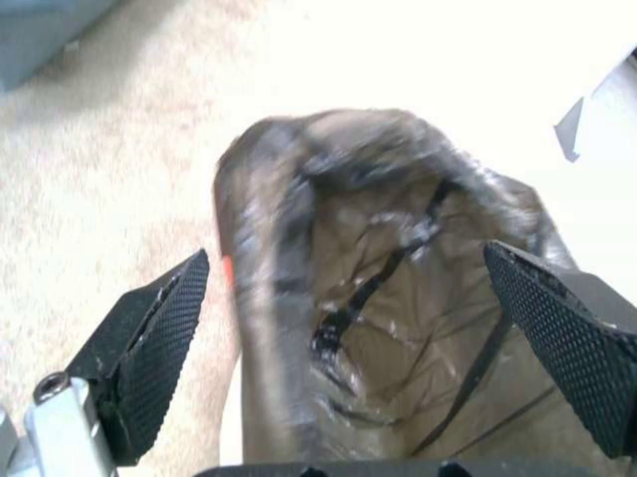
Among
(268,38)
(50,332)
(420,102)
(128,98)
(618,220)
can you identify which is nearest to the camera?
(50,332)

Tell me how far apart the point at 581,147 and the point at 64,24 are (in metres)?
1.447

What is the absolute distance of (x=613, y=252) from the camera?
0.899m

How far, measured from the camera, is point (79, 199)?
343 mm

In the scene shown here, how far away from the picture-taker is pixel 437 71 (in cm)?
84.9

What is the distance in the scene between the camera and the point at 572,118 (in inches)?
42.28

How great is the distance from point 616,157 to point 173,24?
5.173 feet

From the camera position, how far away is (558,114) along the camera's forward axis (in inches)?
43.66

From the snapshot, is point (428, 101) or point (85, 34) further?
point (428, 101)

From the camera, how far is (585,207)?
939 mm

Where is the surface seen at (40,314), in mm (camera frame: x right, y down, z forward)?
(-248, 46, 291)

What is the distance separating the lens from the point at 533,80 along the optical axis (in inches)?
42.61

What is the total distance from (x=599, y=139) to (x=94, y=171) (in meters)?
1.643

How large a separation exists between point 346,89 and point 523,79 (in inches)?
31.93

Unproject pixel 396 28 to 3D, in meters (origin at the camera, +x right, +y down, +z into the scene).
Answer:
(0.209, -0.427, 0.842)

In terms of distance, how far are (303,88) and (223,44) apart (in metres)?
0.141

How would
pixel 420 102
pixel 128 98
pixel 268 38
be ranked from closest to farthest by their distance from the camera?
pixel 128 98
pixel 268 38
pixel 420 102

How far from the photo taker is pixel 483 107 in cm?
89.6

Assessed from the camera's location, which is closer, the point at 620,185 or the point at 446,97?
the point at 446,97

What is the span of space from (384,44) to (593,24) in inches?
26.98

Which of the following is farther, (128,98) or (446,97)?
(446,97)

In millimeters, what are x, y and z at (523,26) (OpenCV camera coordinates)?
(636, -506, 984)

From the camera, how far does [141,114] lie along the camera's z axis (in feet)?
1.361
